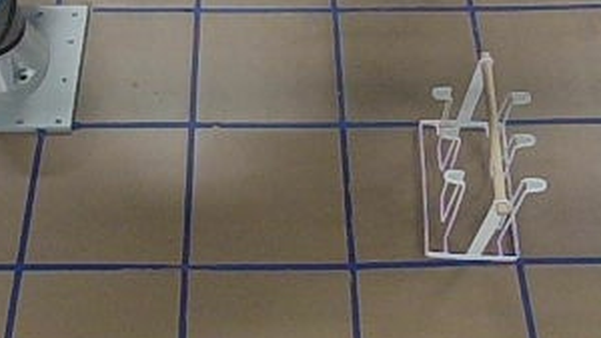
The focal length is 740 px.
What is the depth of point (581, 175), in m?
1.127
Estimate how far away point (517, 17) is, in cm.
128.3
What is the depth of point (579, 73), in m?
1.225
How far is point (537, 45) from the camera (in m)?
1.254
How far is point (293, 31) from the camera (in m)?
1.273
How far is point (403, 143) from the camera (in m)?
1.158
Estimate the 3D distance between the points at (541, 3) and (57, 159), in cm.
86.9
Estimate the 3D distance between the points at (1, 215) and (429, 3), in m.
0.800
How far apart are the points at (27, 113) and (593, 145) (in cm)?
89.5
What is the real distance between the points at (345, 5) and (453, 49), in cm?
20.3
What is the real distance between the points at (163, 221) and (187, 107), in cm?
20.6
